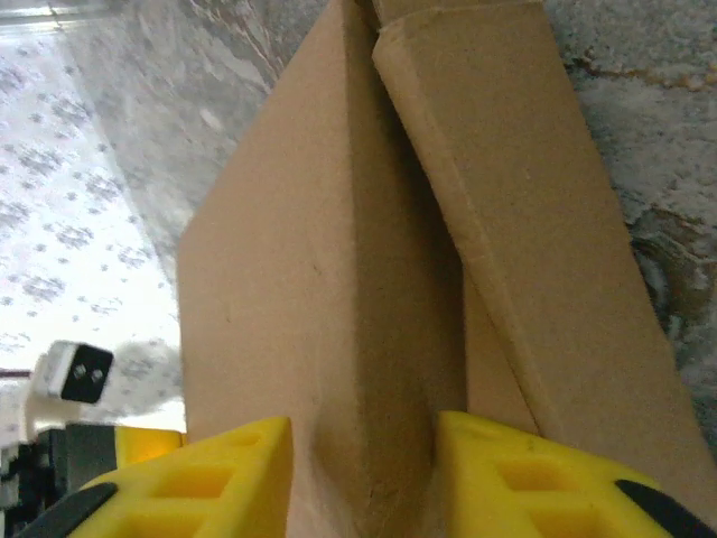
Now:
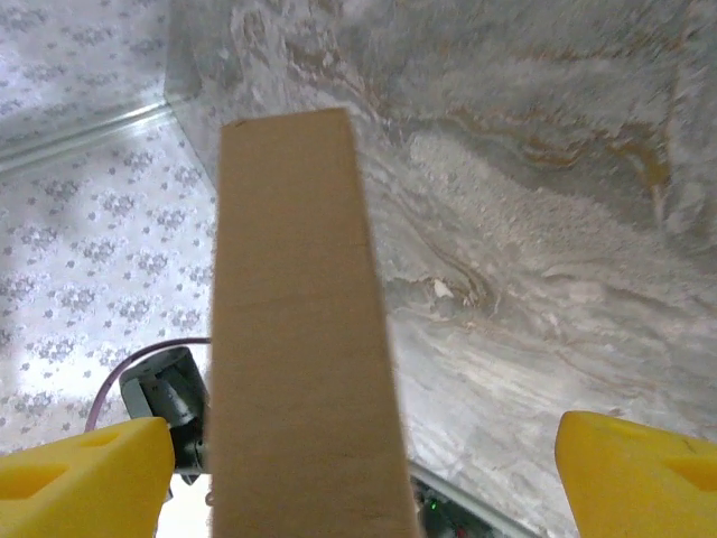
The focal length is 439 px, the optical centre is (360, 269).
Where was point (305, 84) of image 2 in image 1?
[198, 25]
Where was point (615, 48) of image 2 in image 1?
[673, 75]
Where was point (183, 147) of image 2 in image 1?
[69, 74]
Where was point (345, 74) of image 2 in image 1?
[247, 22]
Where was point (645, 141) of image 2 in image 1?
[677, 248]
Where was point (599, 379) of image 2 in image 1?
hidden
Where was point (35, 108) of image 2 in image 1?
out of view
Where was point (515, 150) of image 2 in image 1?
hidden
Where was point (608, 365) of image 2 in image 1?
hidden
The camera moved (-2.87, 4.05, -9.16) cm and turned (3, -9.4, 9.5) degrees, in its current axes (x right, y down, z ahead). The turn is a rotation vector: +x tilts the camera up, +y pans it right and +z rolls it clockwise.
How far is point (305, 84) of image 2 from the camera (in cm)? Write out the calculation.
Same point in image 1: (198, 25)
Lens distortion: small
Corrected for the turn = (198, 25) rotated by (-3, 9.4, -9.5) degrees = (246, 87)
Parallax in x = 246 − 305 = -59 px
Pixels from centre = 246 − 360 = -114 px
Depth = (focal length × move right − pixels from centre × move ahead) ÷ parallax = (439 × (-2.87) − (-114) × (-9.16)) ÷ (-59) = (-1259.93 − 1044.24) ÷ (-59) = -2304.17 ÷ (-59) = 39.1 cm
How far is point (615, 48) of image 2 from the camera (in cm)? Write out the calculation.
Same point in image 1: (673, 75)
Lens distortion: small
Corrected for the turn = (673, 75) rotated by (-3, 9.4, -9.5) degrees = (745, 17)
Parallax in x = 745 − 615 = 130 px
Pixels from centre = 745 − 360 = 385 px
Depth = (focal length × move right − pixels from centre × move ahead) ÷ parallax = (439 × (-2.87) − 385 × (-9.16)) ÷ 130 = (-1259.93 − (-3526.6)) ÷ 130 = 2266.67 ÷ 130 = 17.4 cm
